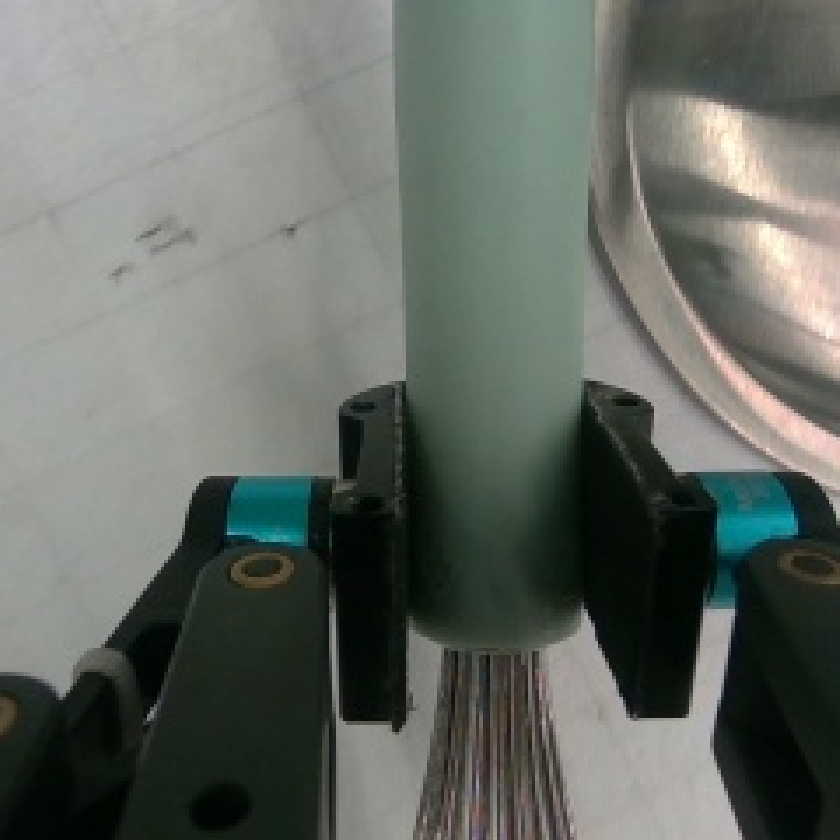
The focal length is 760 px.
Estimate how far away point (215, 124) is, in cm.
12.6
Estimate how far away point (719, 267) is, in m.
0.130
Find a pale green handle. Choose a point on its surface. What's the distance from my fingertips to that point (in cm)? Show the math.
Where the fingertips would meet: at (469, 463), depth ≈ 11.2 cm
Pale green handle: at (495, 57), depth ≈ 7.9 cm
Forward = object depth - fingertip depth = 7.9 - 11.2 = -3.3 cm
Right of the fingertips ≈ 0.0 cm
Down from the fingertips ≈ -4.4 cm
Distance = √(forward² + right² + down²) = √((-3.3)² + 0.0² + (-4.4)²) = 5.5 cm
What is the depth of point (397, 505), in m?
0.071
